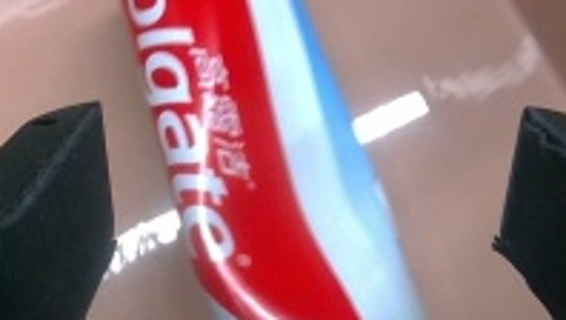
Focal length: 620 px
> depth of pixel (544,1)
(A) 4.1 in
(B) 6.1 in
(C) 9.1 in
B
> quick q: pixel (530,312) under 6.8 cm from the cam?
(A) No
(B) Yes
A
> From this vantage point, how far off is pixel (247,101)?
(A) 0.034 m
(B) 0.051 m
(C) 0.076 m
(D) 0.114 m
D
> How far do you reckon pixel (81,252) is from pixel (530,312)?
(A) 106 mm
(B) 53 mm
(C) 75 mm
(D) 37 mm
A
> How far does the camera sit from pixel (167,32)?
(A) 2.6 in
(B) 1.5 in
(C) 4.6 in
C
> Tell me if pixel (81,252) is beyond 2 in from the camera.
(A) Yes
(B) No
A
